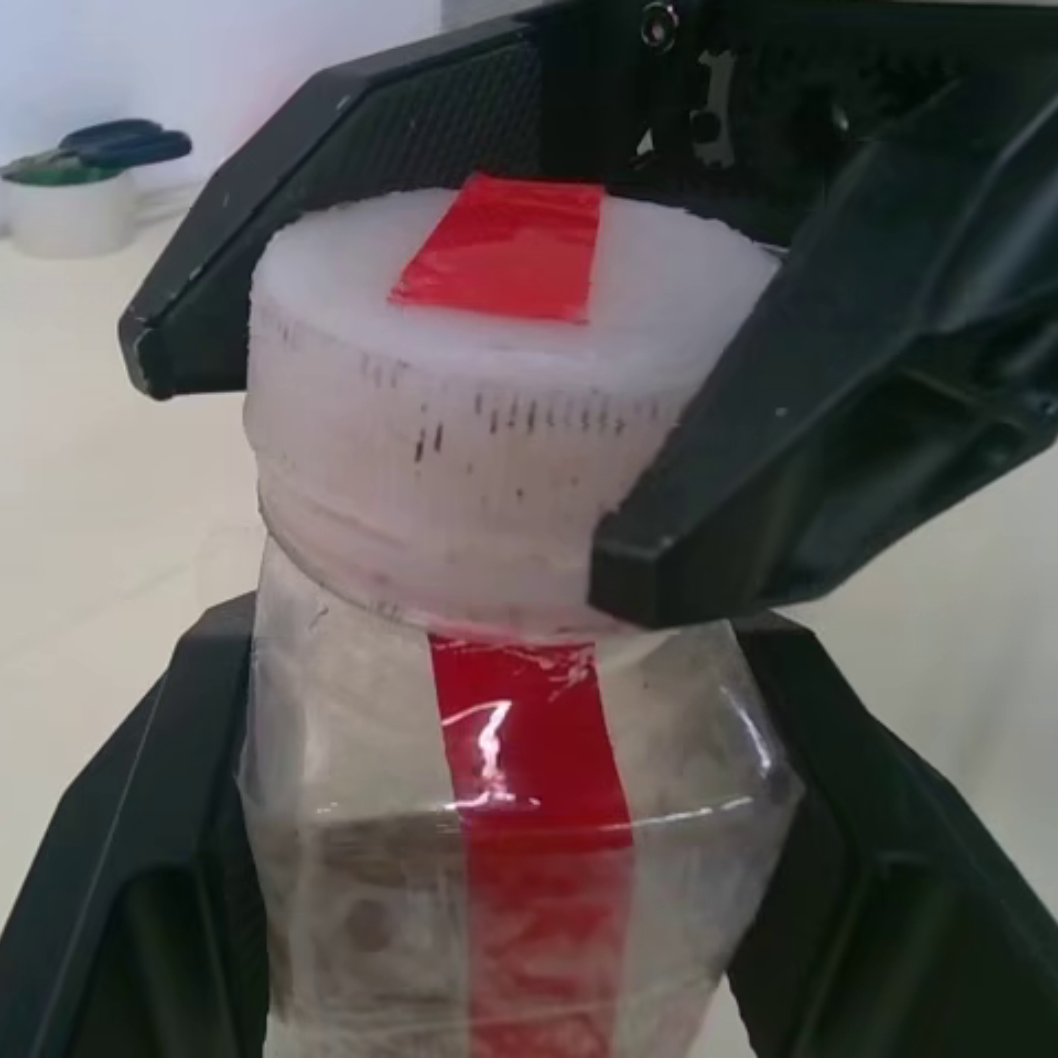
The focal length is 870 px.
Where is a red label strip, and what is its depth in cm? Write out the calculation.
Location: (541, 799)
Edges: (466, 851), (630, 835)
Apparent span = √((630 - 466)² + (851 - 835)²) = 165 px
Actual span ≈ 1.1 cm
Distance from the camera = focal length · actual span / apparent span = 870 · 1.1 / 165 = 5.8 cm
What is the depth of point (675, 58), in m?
0.10
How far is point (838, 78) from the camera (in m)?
0.09
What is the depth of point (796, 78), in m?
0.09
